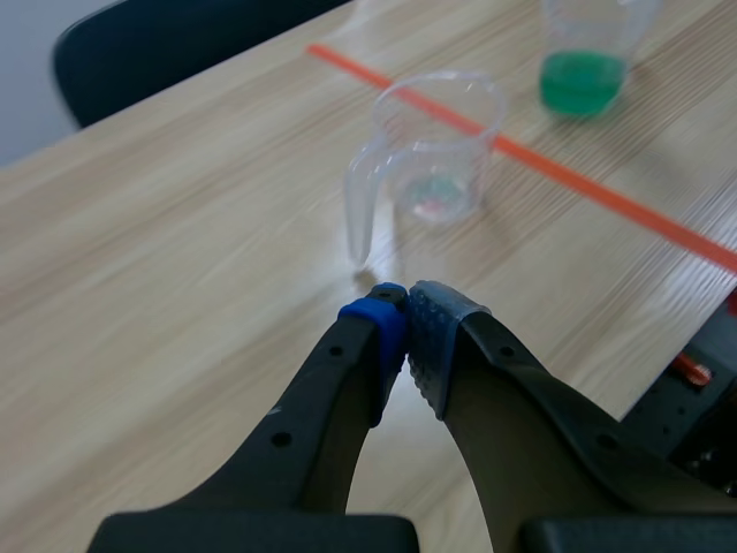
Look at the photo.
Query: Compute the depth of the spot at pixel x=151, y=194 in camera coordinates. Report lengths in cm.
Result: I'd say 42.5 cm.
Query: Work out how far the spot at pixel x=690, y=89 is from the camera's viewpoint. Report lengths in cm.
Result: Estimated at 43.4 cm.
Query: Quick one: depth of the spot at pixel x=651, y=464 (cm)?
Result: About 6.2 cm.
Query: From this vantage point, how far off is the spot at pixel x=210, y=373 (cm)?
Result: Looks like 30.2 cm.
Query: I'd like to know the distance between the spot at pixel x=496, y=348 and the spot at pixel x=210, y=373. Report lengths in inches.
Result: Straight line: 10.0 in.
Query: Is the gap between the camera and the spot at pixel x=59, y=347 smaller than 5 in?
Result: No.
